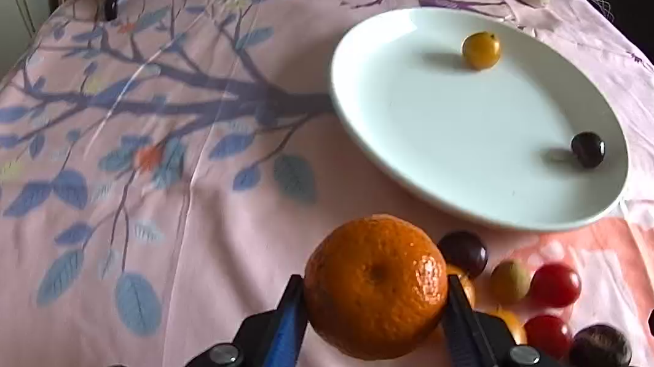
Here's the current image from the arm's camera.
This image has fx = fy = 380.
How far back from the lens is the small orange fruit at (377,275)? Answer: 0.098 m.
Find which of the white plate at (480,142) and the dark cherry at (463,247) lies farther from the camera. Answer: The white plate.
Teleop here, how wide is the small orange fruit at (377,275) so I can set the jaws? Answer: 0.041 m.
